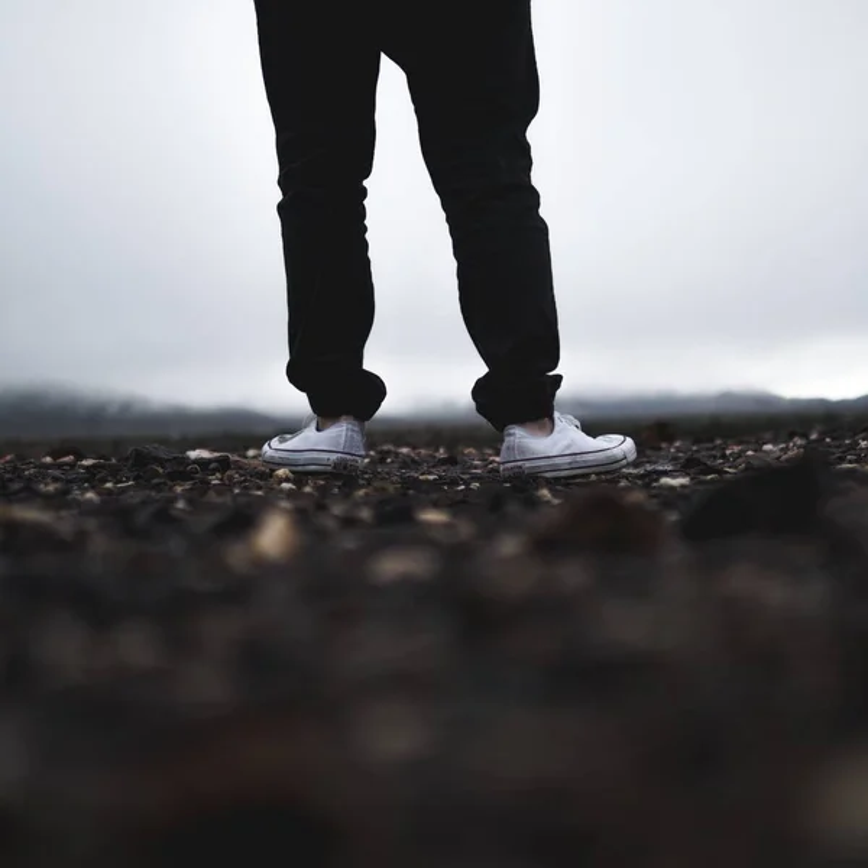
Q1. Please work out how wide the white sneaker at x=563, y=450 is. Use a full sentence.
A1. The width across the white sneaker at x=563, y=450 works out to 10 centimetres.

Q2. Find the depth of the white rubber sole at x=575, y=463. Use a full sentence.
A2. The z-distance from the camera to the white rubber sole at x=575, y=463 is 232 centimetres.

